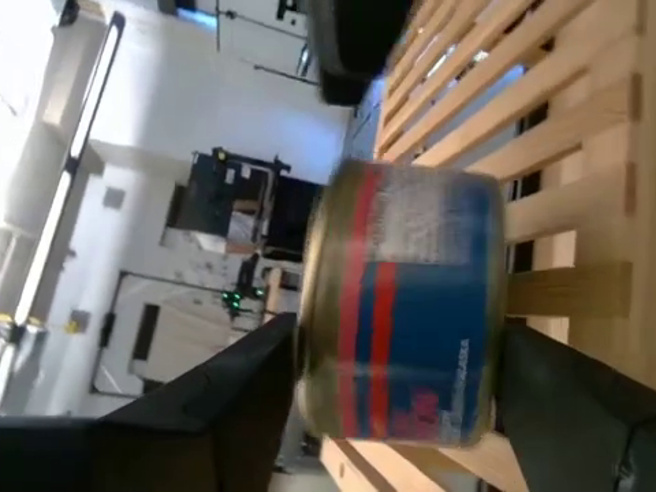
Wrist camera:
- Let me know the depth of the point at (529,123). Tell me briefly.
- I'd estimate 17.9 centimetres.
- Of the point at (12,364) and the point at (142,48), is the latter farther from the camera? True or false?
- True.
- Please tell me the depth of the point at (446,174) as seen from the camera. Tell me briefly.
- Around 10.1 centimetres.
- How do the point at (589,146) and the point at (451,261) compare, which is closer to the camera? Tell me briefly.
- That would be the point at (451,261).
